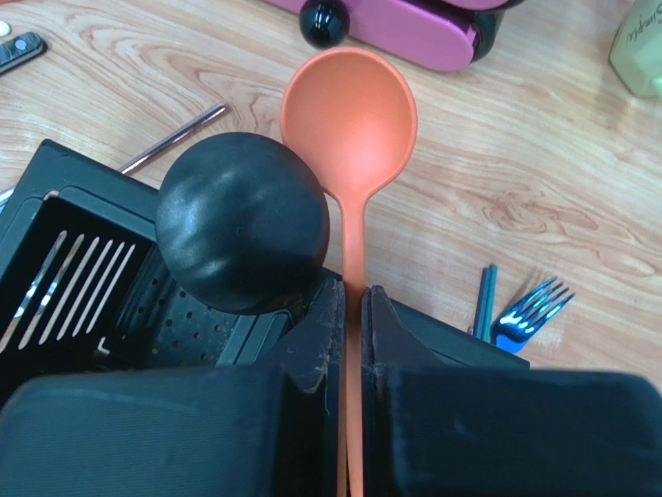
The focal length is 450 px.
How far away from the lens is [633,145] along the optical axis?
0.992 feet

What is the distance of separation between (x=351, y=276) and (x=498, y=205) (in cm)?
19.6

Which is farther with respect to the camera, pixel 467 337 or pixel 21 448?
pixel 467 337

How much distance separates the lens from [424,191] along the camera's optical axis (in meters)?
0.294

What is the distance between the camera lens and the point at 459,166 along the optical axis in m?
0.296

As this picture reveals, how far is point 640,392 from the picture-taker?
3.2 centimetres

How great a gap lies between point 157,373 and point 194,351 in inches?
9.22

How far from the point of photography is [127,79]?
0.958 feet

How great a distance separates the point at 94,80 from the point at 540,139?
0.298 metres

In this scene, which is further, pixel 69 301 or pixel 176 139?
pixel 176 139

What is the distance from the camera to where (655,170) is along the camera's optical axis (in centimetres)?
30.2

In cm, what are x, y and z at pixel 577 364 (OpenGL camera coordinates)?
(16.6, -7.8, -28.8)

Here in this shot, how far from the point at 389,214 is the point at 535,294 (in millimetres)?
112

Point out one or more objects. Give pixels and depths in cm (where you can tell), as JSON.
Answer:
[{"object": "orange plastic spoon", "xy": [348, 114]}, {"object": "blue fork", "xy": [533, 308], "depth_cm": 28.9}]

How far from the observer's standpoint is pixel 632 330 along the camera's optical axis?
0.292 m

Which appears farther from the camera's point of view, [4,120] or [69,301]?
[4,120]

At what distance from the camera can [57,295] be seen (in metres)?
0.187

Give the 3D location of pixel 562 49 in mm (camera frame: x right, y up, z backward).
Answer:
(166, 143, -306)
